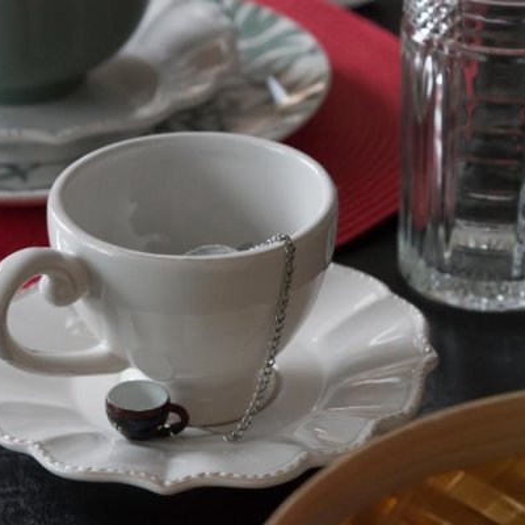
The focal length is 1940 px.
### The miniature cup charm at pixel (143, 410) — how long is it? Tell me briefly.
0.028 metres.

